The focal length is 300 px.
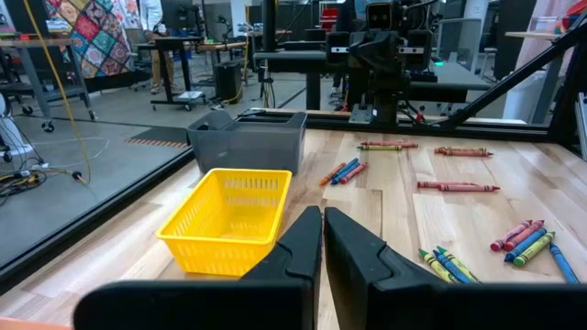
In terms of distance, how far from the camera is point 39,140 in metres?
3.190

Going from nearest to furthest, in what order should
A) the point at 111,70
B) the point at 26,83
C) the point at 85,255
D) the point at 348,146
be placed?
1. the point at 85,255
2. the point at 348,146
3. the point at 26,83
4. the point at 111,70

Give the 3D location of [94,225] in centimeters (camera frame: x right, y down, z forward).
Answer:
(-26.2, 7.4, 38.2)

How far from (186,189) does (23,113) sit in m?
5.094

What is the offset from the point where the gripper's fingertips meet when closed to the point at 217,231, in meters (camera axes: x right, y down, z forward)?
(-0.110, 0.062, 0.268)

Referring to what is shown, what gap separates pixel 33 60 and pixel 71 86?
0.539 m

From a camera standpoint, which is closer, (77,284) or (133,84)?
(77,284)

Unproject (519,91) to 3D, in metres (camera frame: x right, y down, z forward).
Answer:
(2.182, -0.748, 2.871)

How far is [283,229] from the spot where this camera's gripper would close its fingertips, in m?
0.276

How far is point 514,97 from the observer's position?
2.925 meters

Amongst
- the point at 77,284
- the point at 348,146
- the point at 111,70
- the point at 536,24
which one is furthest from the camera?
the point at 111,70

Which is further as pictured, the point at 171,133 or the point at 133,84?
the point at 133,84

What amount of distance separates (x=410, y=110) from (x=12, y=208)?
8.566 ft

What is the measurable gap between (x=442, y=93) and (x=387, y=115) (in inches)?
14.59

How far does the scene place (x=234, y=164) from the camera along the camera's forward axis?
19.97 inches

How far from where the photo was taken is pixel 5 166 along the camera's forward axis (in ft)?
8.515

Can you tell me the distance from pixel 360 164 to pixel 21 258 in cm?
48.6

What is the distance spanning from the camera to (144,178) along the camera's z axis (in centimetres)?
47.8

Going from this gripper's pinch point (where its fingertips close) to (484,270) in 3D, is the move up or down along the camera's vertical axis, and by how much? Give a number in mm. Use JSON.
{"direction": "down", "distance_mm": 88}

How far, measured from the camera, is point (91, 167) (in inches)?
102.34

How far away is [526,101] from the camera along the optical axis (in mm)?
2851

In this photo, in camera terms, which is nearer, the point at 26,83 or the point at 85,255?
the point at 85,255

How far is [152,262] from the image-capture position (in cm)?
32.7

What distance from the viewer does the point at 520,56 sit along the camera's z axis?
10.218 feet

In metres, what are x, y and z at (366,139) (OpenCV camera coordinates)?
(0.158, -0.063, 0.670)

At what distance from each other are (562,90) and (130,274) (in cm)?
81.0

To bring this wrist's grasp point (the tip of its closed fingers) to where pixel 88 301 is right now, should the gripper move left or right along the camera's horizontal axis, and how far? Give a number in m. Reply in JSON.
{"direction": "left", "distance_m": 0.035}
